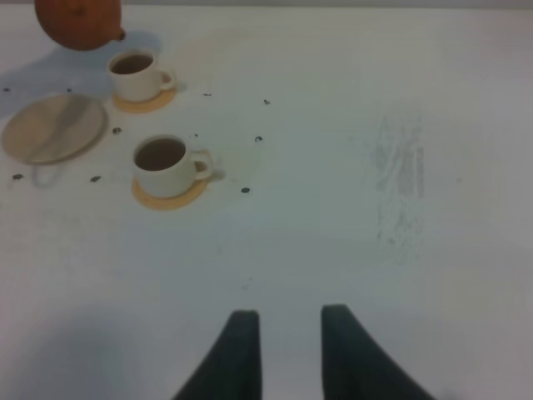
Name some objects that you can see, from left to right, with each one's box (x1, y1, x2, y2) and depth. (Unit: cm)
round beige plate: [2, 94, 107, 164]; 55.6 cm
orange-brown pot: [35, 0, 125, 50]; 50.0 cm
white coffee cup: [107, 50, 177, 102]; 54.7 cm
round cork coaster: [112, 89, 177, 113]; 58.2 cm
round cork coaster: [132, 163, 208, 211]; 47.6 cm
white coffee cup: [133, 135, 214, 198]; 47.5 cm

